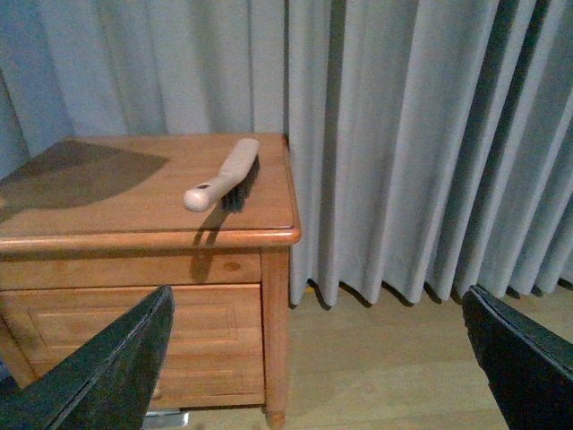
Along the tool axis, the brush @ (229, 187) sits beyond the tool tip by 319 millimetres.
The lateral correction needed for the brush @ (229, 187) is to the left.
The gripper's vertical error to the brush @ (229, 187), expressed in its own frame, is 115 millimetres down.
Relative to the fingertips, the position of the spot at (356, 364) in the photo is lower.
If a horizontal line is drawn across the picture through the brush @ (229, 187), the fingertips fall below it.
